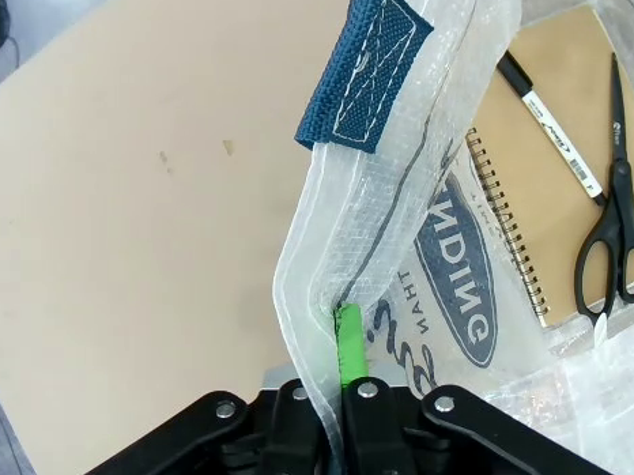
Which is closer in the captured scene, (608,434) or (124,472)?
(124,472)

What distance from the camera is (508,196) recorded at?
1.045 feet

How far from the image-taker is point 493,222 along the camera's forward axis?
1.062 feet

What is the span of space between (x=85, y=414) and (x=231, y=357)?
0.178 metres

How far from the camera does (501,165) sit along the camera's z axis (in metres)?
0.318

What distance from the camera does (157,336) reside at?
0.403 meters

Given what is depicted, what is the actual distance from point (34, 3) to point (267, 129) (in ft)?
5.368

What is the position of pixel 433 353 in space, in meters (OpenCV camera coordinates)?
(0.050, 0.050, 0.206)

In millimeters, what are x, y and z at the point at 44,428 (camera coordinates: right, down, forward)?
(-287, 202, 439)

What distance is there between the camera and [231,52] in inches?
14.91

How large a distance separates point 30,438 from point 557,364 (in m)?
0.516

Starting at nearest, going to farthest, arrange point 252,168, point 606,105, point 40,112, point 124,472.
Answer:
1. point 124,472
2. point 606,105
3. point 252,168
4. point 40,112

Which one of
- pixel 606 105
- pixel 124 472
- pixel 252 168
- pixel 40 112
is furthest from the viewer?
pixel 40 112

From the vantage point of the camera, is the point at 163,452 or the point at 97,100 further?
the point at 97,100

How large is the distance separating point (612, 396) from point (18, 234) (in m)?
0.551

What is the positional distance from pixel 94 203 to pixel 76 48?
153mm

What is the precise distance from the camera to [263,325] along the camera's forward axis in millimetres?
384

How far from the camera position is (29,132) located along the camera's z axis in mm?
425

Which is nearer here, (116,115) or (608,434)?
(608,434)

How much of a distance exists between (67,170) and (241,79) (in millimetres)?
187

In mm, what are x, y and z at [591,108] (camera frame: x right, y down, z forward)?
(193, -90, 303)

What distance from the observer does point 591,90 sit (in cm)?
30.2

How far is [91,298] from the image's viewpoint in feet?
1.364
